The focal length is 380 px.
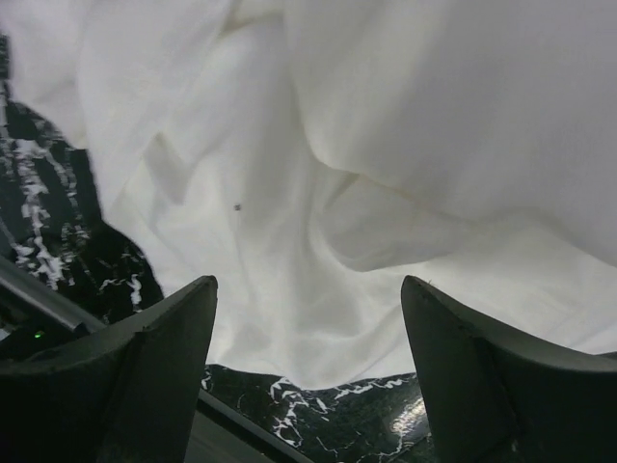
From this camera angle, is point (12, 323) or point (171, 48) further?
point (12, 323)

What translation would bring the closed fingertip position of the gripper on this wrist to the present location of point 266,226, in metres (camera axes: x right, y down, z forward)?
(-0.019, -0.024, 0.026)

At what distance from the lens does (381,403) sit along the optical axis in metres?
0.260

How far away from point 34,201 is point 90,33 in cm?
18.7

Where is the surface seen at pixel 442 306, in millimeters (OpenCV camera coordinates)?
(37, 20, 107)

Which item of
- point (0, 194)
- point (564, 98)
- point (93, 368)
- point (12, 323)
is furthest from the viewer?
point (12, 323)

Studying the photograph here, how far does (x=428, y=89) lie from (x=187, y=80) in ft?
0.340

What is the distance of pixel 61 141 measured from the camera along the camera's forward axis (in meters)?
0.252

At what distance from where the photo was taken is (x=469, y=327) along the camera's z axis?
0.092 m

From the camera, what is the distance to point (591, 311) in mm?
172

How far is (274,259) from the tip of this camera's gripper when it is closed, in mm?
39

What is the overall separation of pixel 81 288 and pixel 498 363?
1.184ft

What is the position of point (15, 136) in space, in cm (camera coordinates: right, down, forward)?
(-21.3, -7.1, 26.8)

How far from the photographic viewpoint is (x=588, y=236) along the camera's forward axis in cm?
15.8

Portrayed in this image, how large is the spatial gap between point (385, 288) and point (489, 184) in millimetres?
75

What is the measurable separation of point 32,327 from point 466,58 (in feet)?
1.409

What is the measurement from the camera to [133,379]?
0.080m

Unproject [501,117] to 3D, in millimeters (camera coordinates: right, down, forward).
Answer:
(75, -47, 149)

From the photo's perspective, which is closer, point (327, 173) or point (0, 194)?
point (327, 173)

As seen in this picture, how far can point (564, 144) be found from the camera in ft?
0.476

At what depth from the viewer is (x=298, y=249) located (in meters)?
0.183

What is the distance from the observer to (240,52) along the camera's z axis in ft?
0.512

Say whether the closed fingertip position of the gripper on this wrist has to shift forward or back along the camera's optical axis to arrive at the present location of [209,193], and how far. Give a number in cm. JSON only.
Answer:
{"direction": "forward", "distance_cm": 2.8}

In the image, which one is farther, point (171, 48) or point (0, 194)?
point (0, 194)

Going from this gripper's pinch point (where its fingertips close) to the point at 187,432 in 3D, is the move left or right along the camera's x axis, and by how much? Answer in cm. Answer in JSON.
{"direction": "left", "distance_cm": 3.7}

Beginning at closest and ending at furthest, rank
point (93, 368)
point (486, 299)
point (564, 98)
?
point (93, 368) < point (564, 98) < point (486, 299)

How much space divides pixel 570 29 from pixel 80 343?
0.577 feet
